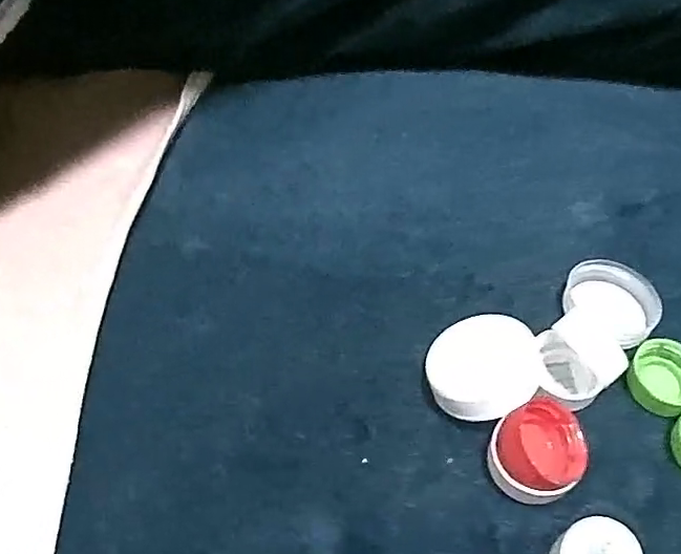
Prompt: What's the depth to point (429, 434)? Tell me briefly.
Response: Estimated at 0.22 metres.

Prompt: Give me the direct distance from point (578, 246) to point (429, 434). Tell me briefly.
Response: roughly 0.13 metres

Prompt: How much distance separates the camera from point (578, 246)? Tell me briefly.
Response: Roughly 0.29 metres.

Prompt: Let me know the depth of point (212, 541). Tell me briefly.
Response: Estimated at 0.19 metres.

